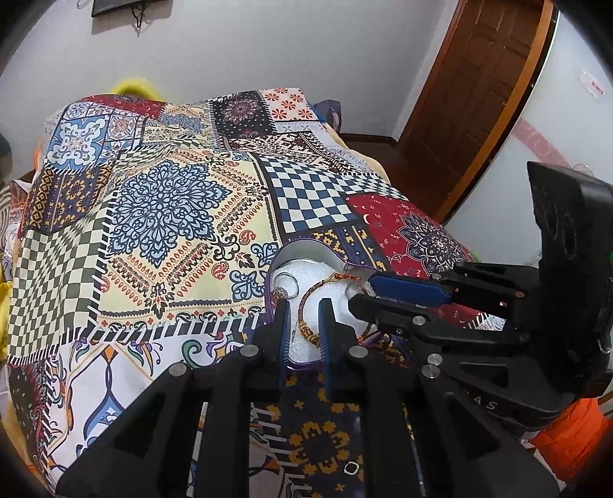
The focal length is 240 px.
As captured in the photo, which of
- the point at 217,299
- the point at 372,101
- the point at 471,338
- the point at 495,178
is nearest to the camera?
the point at 471,338

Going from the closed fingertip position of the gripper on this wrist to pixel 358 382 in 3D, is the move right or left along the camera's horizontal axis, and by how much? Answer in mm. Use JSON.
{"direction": "right", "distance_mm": 17}

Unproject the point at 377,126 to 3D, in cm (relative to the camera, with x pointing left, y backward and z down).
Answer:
(-59.5, -175.4, -102.2)

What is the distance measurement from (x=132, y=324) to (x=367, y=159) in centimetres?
51.8

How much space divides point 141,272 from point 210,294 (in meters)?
0.062

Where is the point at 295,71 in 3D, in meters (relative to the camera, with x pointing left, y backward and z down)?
(0.066, -1.088, -1.013)

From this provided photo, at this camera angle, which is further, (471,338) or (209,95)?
(209,95)

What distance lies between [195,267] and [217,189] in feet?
0.291

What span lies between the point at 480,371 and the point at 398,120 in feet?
7.264

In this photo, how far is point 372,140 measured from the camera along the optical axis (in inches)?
72.86

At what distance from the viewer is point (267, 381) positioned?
2.75 inches

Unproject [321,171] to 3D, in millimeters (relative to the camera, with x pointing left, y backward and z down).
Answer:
(-19, -311, -103)

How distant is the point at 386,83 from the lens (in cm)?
139.4

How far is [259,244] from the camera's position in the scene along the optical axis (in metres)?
0.208

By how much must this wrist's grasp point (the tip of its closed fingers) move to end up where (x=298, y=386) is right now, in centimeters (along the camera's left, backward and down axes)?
(0.6, -1.2, 6.1)

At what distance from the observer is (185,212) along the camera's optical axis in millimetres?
194

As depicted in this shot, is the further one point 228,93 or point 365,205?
point 228,93

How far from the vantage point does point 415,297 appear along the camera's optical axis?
0.142 metres

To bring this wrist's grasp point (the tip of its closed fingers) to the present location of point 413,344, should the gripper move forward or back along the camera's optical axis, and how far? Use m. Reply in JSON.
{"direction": "back", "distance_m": 0.034}

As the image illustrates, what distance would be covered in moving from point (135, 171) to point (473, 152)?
6.028ft

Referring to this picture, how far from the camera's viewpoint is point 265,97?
0.536m

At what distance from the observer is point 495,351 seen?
76 millimetres

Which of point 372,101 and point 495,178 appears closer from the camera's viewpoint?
point 495,178

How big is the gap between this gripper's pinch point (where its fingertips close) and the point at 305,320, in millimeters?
32

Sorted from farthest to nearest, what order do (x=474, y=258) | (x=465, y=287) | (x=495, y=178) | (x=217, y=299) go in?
(x=495, y=178) → (x=474, y=258) → (x=217, y=299) → (x=465, y=287)

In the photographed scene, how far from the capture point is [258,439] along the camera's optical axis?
10.7 cm

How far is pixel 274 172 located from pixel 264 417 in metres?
0.247
